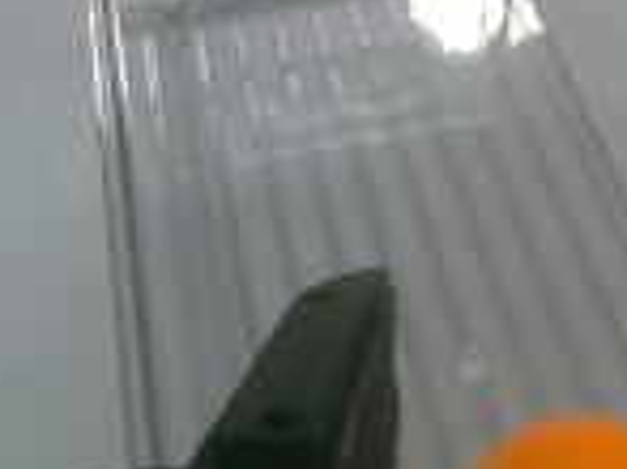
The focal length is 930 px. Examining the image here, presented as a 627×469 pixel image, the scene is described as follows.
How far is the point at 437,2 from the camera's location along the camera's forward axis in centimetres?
24.9

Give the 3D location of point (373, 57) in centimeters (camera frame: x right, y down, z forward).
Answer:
(1.6, -4.5, 23.9)

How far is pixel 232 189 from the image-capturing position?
0.218 m

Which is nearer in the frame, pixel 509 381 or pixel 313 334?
pixel 313 334

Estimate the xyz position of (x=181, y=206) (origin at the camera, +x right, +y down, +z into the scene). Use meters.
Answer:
(-0.028, -0.006, 0.217)

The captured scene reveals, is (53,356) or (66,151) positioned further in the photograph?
(66,151)

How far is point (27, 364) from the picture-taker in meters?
0.201

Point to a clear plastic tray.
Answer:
(121, 202)

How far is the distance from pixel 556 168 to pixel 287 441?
15.6 cm

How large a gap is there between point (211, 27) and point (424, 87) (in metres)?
0.058

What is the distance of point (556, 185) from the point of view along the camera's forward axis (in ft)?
0.686

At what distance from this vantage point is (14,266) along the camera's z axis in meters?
0.217

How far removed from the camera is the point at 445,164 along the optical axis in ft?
0.709

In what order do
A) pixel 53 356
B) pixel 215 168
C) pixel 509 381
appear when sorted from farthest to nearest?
pixel 215 168
pixel 53 356
pixel 509 381

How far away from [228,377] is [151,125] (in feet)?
0.237

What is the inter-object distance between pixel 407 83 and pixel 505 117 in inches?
1.04

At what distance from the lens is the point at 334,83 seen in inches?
9.24

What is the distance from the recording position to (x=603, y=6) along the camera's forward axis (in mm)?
243
